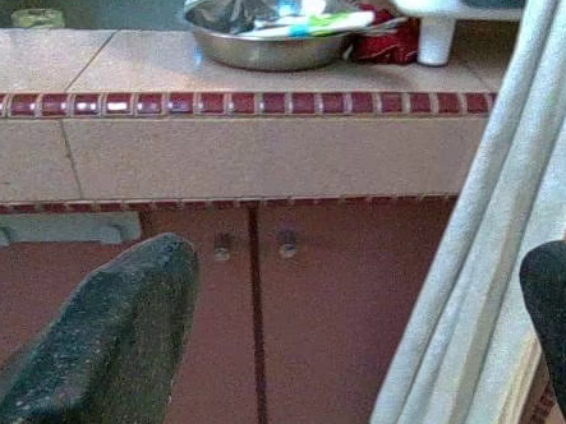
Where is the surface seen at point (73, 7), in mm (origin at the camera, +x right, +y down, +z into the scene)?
(-294, -288, 744)

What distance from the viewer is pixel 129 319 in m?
0.07

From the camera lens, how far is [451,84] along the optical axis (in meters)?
0.36

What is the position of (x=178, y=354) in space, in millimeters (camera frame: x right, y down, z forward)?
(-18, 25, 90)

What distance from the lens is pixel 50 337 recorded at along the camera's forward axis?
0.213 feet

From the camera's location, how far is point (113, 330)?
66 mm

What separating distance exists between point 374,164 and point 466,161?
0.07 m

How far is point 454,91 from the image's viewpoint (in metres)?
0.35

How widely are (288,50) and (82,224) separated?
0.744 ft

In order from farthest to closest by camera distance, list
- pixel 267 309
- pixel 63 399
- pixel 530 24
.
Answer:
pixel 267 309 → pixel 530 24 → pixel 63 399

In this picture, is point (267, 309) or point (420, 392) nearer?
point (420, 392)

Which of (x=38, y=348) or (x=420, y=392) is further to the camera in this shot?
(x=420, y=392)

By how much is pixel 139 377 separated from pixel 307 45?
32.7 centimetres

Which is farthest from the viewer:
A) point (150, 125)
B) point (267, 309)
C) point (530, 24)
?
point (267, 309)

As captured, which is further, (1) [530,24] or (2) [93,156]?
(2) [93,156]

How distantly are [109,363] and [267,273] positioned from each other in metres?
0.43

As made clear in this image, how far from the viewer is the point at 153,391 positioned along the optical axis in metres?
0.08

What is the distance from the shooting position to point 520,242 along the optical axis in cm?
34.4

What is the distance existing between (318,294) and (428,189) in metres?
0.18

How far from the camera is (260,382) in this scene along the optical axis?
0.59 metres

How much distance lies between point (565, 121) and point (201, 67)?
0.25 metres

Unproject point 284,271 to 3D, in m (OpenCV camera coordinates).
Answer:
(0.001, 0.057, 0.488)

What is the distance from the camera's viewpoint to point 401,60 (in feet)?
1.27
